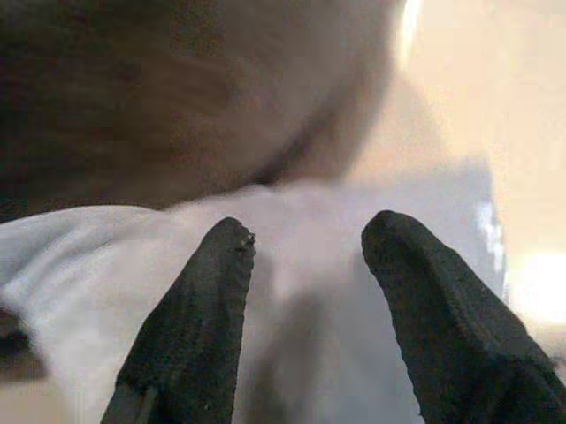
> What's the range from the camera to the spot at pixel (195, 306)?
68 mm
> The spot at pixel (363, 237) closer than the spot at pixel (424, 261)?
no
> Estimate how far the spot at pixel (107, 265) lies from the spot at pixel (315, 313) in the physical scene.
82 mm
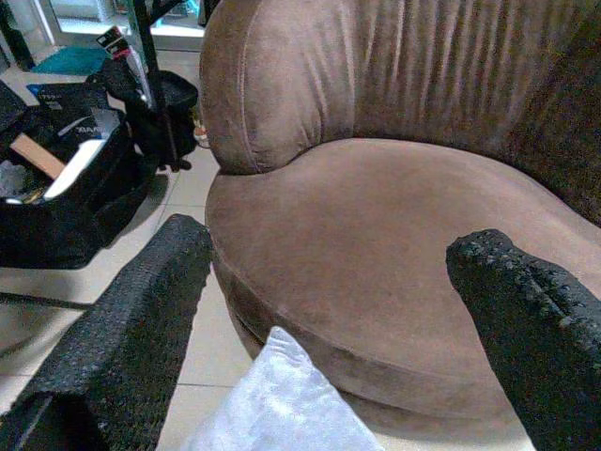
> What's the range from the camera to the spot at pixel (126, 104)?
1234 mm
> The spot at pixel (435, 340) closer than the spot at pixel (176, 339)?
no
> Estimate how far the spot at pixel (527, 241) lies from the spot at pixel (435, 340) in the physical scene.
240 mm
